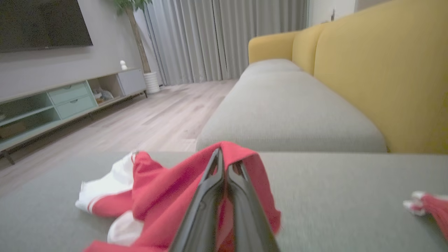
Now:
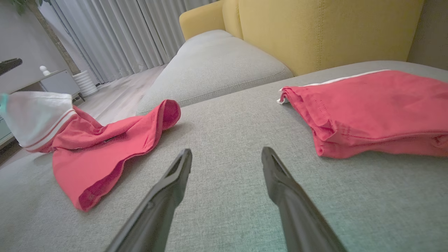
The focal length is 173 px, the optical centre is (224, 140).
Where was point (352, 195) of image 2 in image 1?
out of view
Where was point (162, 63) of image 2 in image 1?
[221, 79]
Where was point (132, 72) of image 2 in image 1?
[192, 81]
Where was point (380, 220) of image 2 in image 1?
out of view
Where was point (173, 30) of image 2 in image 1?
[239, 51]
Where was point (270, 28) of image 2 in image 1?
[360, 79]
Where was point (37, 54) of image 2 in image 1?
[121, 50]
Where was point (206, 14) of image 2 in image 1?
[276, 43]
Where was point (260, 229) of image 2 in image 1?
out of view
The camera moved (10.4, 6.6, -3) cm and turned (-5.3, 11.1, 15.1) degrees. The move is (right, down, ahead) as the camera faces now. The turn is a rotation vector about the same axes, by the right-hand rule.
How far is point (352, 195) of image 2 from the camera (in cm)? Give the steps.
Match in image 1: out of view, so can't triangulate
Depth by eye ~ 13.8 cm
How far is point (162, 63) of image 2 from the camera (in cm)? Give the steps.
Match in image 1: (221, 79)
Lens distortion: small
With the camera's turn undone = (221, 79) rotated by (5.3, -11.1, -15.1) degrees = (167, 66)
Parallax in x = 167 - 162 = 5 px, too small to triangulate
Depth by eye ~ 329.3 cm
